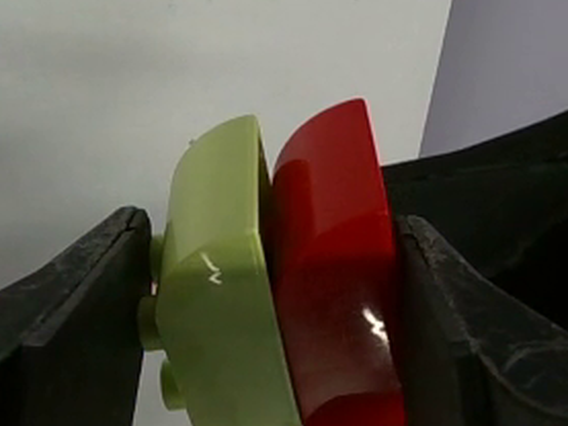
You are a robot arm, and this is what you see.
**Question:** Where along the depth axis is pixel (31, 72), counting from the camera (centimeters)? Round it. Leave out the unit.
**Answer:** 32

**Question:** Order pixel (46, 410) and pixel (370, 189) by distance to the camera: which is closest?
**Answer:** pixel (46, 410)

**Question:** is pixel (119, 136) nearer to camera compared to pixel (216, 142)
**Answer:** no

